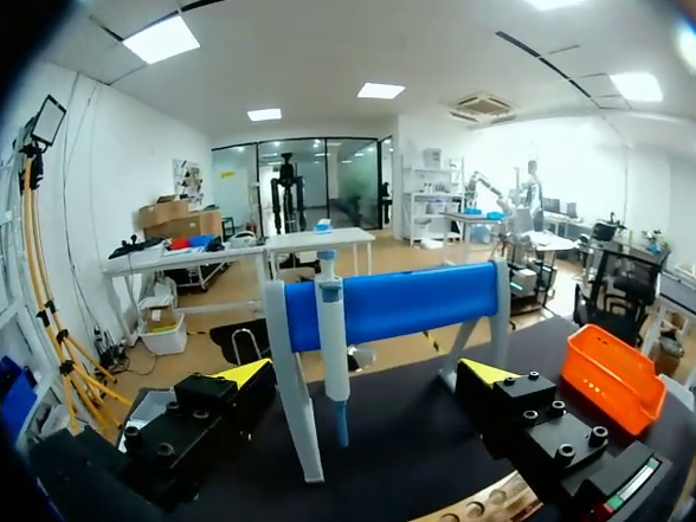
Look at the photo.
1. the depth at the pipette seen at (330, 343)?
~0.219 m
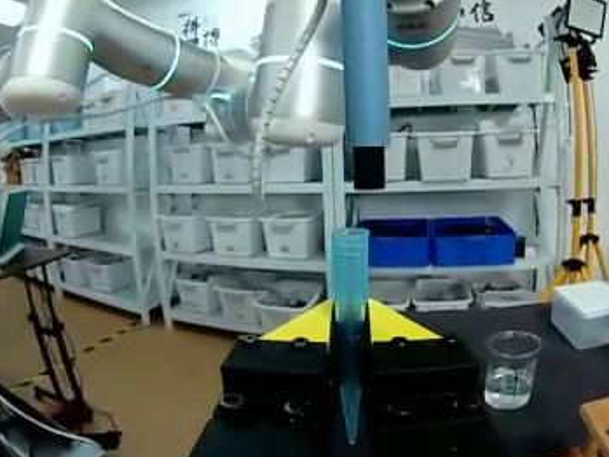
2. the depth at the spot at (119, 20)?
~0.425 m
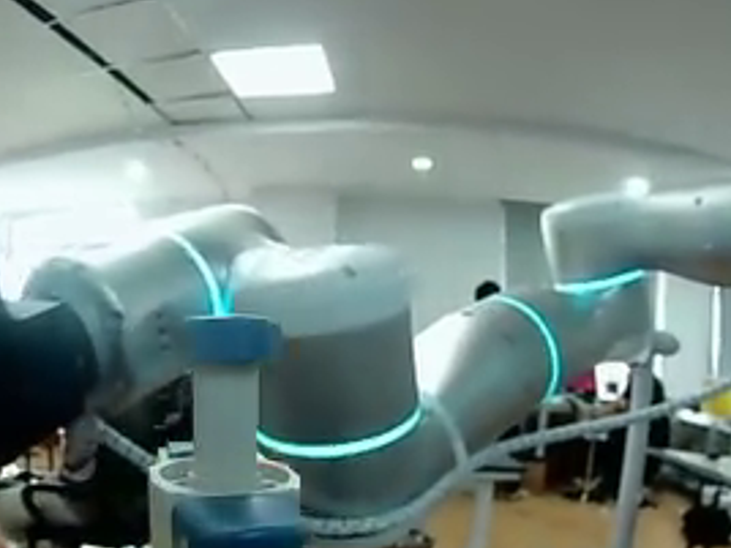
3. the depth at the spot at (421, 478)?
~0.318 m
